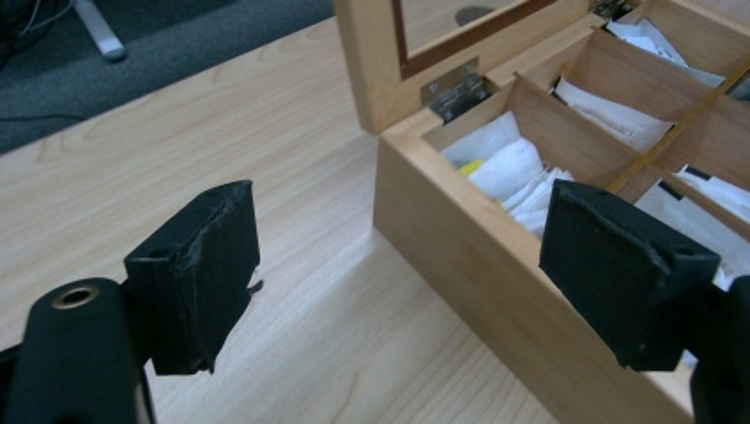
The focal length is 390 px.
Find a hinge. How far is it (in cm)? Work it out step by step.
Position in the image: (457, 92)
Opposite edges: (446, 75), (467, 110)
Apparent size = sqrt((467 - 446)^2 + (110 - 75)^2) = 41 px
Actual size: about 1.9 cm
Depth = focal length * actual size / apparent size = 390 * 1.9 / 41 = 18.1 cm
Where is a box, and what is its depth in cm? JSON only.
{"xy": [535, 43], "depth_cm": 20.3}
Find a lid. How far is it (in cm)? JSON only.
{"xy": [402, 55], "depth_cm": 15.5}
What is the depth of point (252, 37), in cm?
141.3
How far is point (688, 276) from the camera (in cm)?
6.5
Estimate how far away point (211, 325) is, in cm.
7.5
